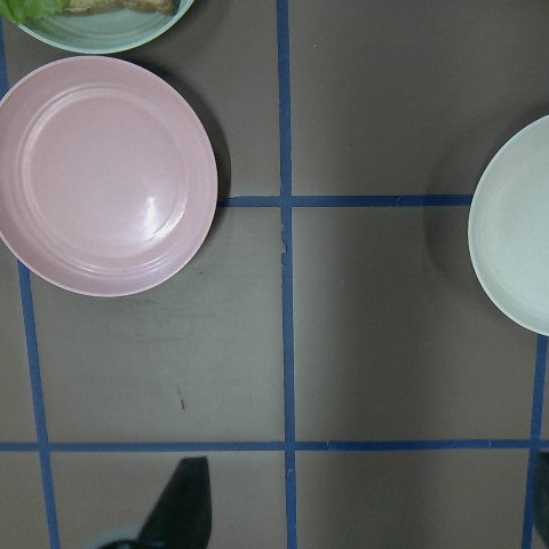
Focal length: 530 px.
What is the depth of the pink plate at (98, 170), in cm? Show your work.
Physical size ≈ 20.2 cm
Opposite edges: (11, 89), (186, 263)
Apparent size = sqrt((186 - 11)^2 + (263 - 89)^2) = 247 px
Distance = focal length * physical size / apparent size = 530 * 20.2 / 247 = 43.3 cm
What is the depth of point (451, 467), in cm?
53.0
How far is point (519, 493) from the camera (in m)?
0.54
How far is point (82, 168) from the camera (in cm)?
47.1
